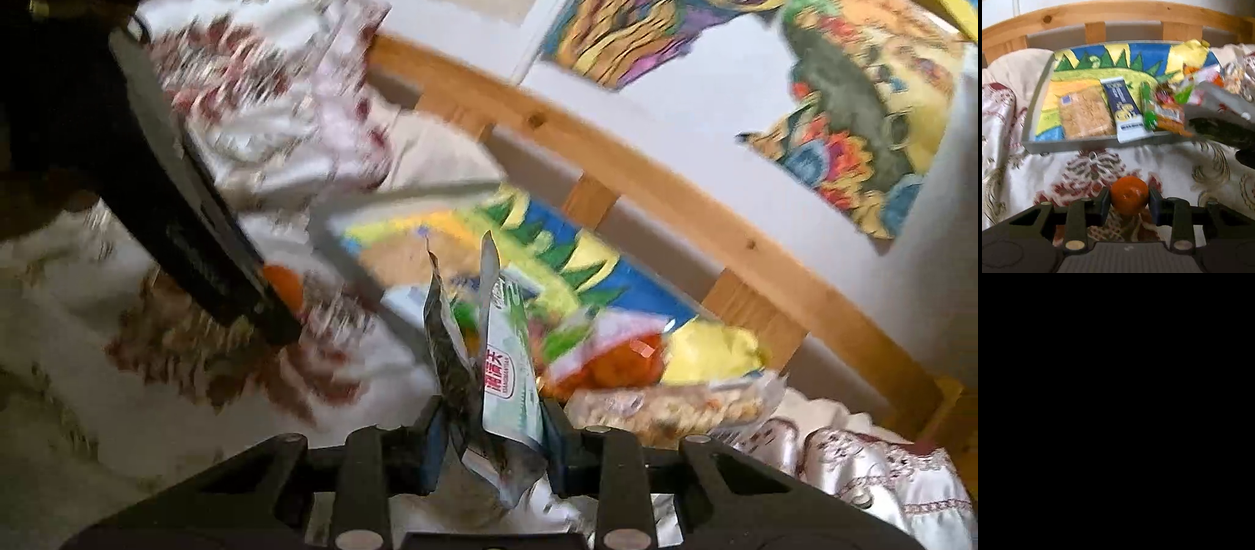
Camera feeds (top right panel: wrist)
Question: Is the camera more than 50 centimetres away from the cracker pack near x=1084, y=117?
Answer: No

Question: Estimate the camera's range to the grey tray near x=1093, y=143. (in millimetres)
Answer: 248

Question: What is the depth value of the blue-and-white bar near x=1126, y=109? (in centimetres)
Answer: 26.0

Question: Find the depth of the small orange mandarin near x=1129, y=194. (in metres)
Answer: 0.135

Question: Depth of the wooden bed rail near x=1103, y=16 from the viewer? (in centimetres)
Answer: 35.5

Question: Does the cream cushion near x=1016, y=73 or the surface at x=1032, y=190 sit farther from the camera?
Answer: cream cushion near x=1016, y=73

